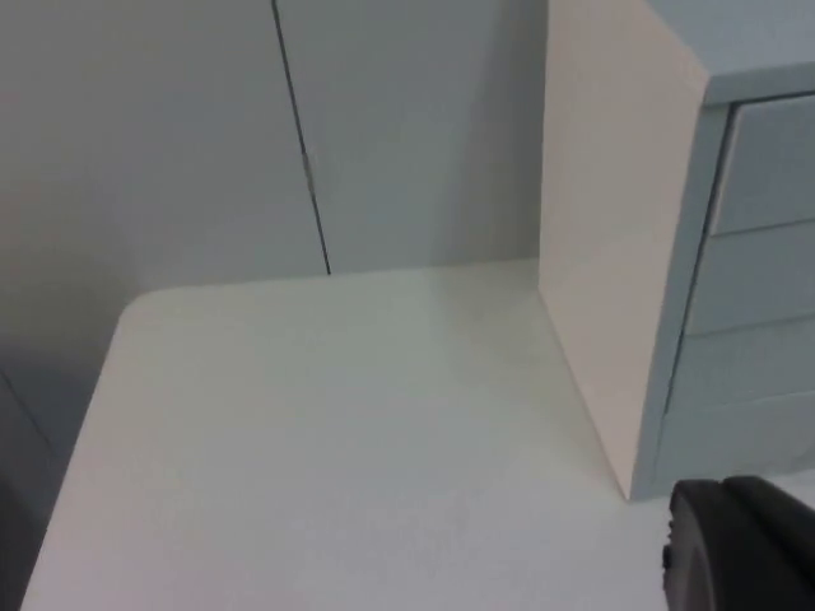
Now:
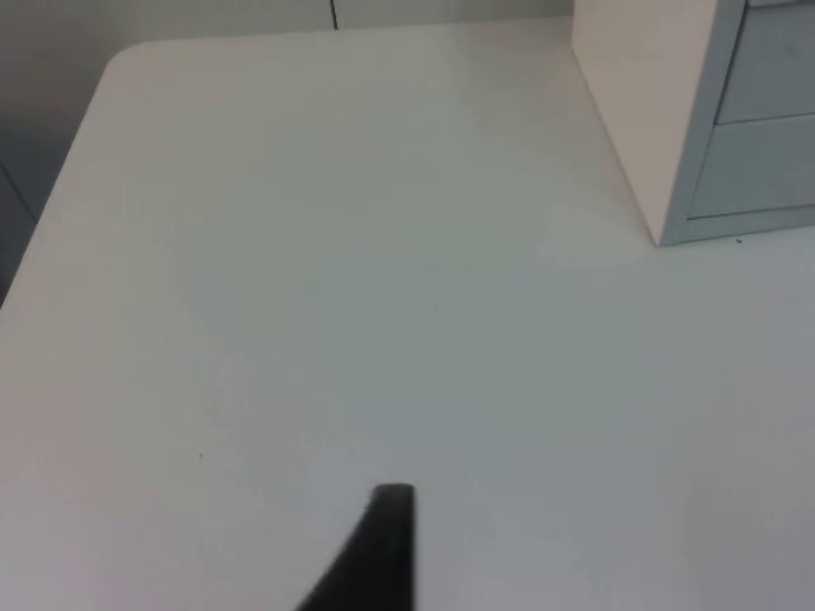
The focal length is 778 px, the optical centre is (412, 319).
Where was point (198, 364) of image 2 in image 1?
out of view
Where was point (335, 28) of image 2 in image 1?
[328, 273]
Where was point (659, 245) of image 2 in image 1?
[628, 499]
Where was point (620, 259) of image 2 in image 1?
[594, 515]
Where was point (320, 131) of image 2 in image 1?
[317, 381]
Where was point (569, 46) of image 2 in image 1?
[538, 289]
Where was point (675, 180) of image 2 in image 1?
[636, 453]
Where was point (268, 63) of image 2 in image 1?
[269, 309]
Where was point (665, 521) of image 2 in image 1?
out of view
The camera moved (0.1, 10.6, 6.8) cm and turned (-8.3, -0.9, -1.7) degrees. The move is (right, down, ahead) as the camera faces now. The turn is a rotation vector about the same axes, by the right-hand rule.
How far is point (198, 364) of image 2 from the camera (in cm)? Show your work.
Same point in image 1: out of view, so can't triangulate
Estimated depth: about 49.6 cm
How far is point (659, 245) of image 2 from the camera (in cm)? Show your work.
Same point in image 1: (628, 499)
Lens distortion: small
With the camera's turn undone = (628, 499) rotated by (8.3, 0.9, 1.7) degrees = (632, 390)
Shift in y = 390 - 245 = 145 px
Pixels from centre = 390 - 319 = 71 px
Depth = (focal length * move down - pixels from centre * move ahead) / shift = (778 * 10.6 - 71 * 6.8) / 145 = (8246.8 - 482.8) / 145 = 7764 / 145 = 53.5 cm
